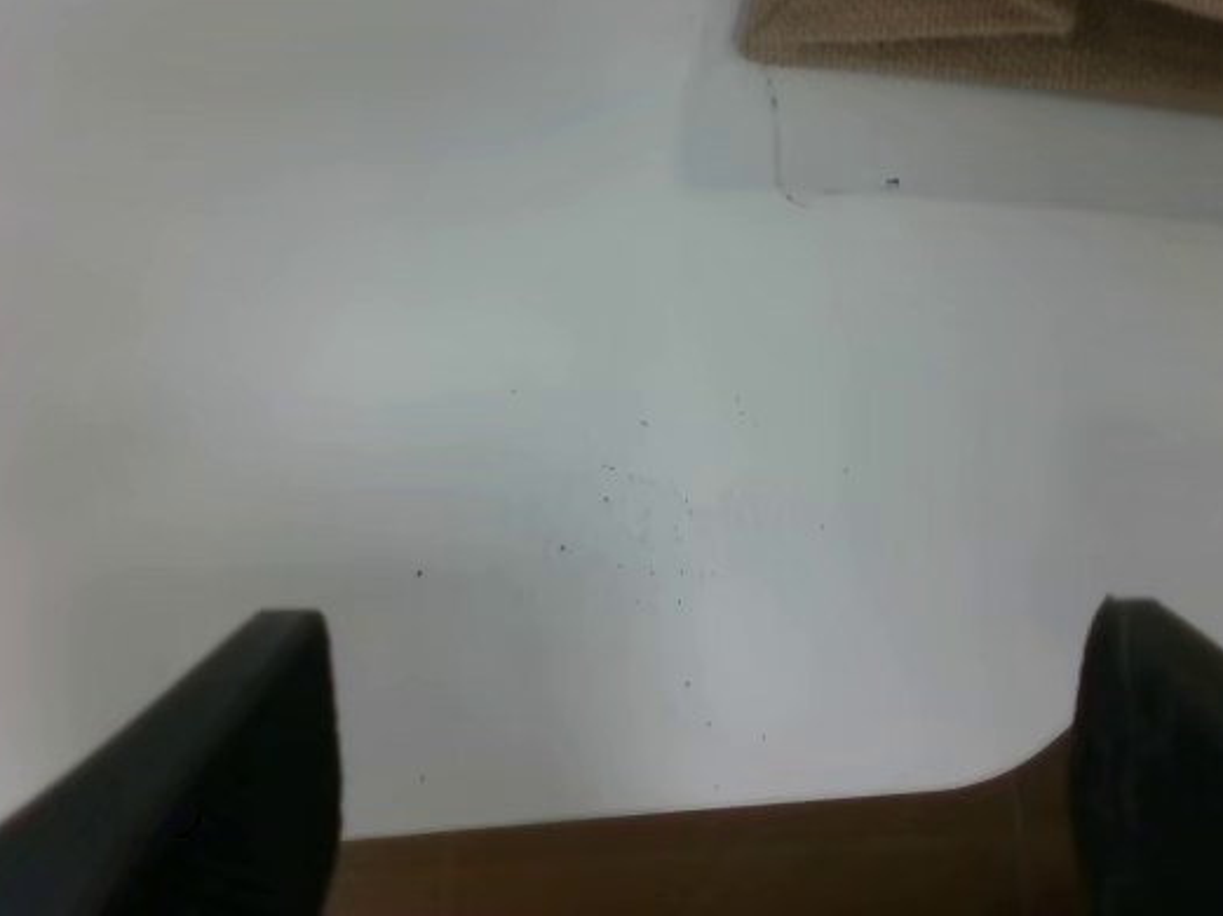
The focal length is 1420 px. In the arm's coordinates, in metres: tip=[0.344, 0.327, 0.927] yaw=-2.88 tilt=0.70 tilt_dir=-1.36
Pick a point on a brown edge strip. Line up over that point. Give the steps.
Brown edge strip: pixel (679, 856)
Going straight down, the gripper lands at: (640, 766)
Gap right in the picture ≈ 0.008 m
Gap up in the picture ≈ -0.019 m
Picture right, in the arm's axes = (cos(yaw), sin(yaw)) = (cos(-2.88), sin(-2.88)) = (-0.966, -0.259)
Picture up, in the arm's axes = (-sin(yaw), cos(yaw)) = (0.259, -0.966)
Move = gap right * picture right + gap up * picture up = 0.008 * (-0.966, -0.259) + (-0.019) * (0.259, -0.966) = (-0.013, 0.016) m
Target = tip + move = (0.344, 0.327) + (-0.013, 0.016) = (0.331, 0.343) m
Distance to move = sqrt((-0.013)^2 + 0.016^2) = 0.021 m
Lined up before the move (within 0.02 m)? 0.021 >= 0.02, so no
